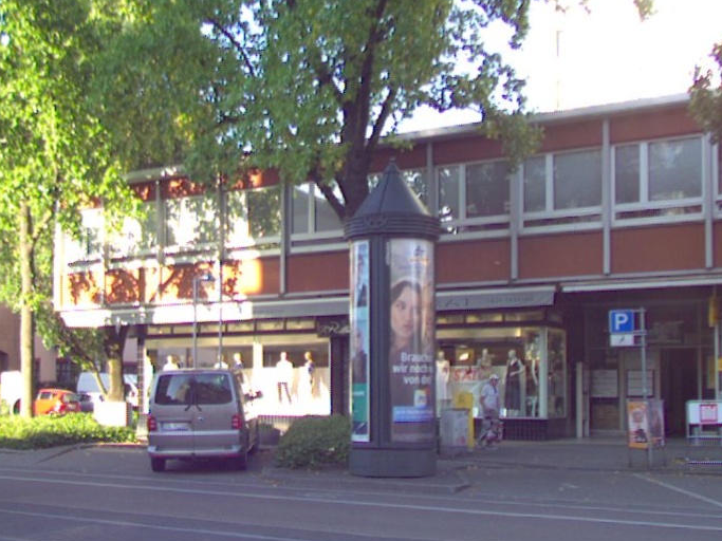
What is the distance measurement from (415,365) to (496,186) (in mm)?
10759

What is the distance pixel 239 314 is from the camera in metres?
31.0

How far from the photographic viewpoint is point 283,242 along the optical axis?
1191 inches

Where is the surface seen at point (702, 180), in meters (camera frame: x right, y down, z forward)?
(7.69, -1.94, 25.52)

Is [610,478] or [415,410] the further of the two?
[610,478]

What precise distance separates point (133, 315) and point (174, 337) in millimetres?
1807

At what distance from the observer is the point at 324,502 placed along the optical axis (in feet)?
48.5

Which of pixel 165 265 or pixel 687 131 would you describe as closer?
pixel 687 131

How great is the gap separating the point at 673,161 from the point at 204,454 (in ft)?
44.3

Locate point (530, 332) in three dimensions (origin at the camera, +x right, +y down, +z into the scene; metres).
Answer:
(4.75, 1.75, 31.05)

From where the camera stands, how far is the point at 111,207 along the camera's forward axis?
94.9 feet

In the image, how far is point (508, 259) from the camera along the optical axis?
2728 centimetres

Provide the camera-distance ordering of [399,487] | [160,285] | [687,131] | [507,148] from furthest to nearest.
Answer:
[160,285] → [507,148] → [687,131] → [399,487]

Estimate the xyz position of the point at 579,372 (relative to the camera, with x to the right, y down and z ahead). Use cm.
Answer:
(609, 286, 3079)

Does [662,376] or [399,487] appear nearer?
[399,487]

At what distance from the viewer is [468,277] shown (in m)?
27.7

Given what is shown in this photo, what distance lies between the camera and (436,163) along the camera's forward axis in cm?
2841

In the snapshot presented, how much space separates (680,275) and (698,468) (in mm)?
6172

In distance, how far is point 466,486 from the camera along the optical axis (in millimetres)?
16931

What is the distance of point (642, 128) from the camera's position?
26135mm

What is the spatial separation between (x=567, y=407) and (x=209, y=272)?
37.4ft

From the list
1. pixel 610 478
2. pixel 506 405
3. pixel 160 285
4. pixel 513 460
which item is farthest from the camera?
pixel 160 285

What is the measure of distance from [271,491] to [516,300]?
40.1ft
